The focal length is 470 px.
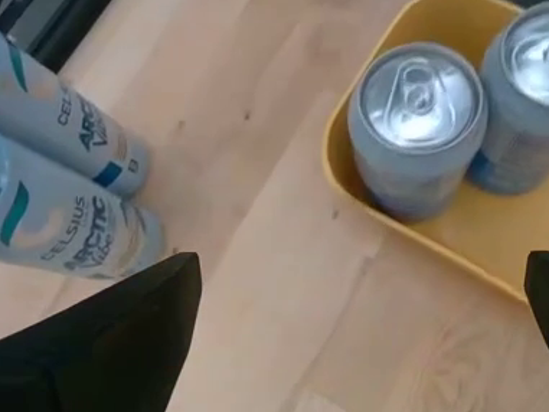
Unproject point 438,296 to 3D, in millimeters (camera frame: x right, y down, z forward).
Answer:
(107, 58, 294)

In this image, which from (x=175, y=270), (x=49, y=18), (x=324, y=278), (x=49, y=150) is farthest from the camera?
(x=49, y=18)

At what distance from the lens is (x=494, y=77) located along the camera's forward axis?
0.200 meters

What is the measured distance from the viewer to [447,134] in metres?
0.196

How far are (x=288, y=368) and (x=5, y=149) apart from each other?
202mm

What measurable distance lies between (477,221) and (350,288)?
0.314ft

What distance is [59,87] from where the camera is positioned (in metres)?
0.266

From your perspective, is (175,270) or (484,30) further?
(484,30)

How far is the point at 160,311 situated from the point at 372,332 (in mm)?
234

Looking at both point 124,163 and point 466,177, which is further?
point 124,163

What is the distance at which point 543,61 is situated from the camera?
19.0 centimetres

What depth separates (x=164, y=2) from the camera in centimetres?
39.9

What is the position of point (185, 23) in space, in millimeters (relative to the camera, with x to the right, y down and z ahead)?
(-72, -150, 389)

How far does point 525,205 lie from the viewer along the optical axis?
293 mm

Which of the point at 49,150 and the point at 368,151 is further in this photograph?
the point at 49,150

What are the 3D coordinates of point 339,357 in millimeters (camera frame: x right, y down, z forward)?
(42, 98, 299)

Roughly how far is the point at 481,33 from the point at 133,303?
27.1 cm

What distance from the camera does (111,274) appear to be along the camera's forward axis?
30.7cm

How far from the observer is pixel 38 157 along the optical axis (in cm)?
23.4

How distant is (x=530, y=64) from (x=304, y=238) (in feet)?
0.594

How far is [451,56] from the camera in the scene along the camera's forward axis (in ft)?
0.663

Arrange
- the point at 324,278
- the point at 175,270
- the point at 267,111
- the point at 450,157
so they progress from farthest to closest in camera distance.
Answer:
the point at 267,111 → the point at 324,278 → the point at 450,157 → the point at 175,270

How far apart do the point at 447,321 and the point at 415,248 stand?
2.00 inches
